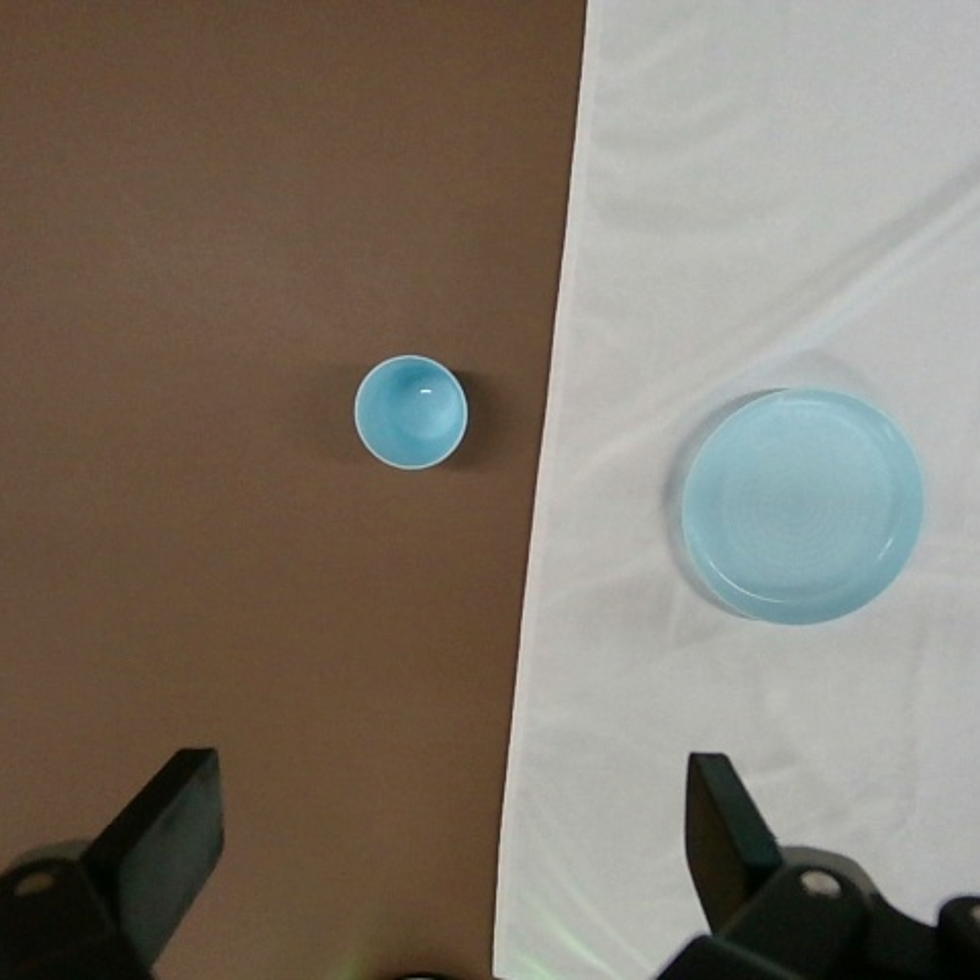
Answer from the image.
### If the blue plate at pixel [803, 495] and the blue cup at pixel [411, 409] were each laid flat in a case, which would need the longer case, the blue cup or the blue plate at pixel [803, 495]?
the blue plate

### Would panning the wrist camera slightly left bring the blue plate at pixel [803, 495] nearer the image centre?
no

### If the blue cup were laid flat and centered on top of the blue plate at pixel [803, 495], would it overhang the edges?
no

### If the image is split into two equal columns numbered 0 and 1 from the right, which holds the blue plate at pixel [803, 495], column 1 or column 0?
column 0

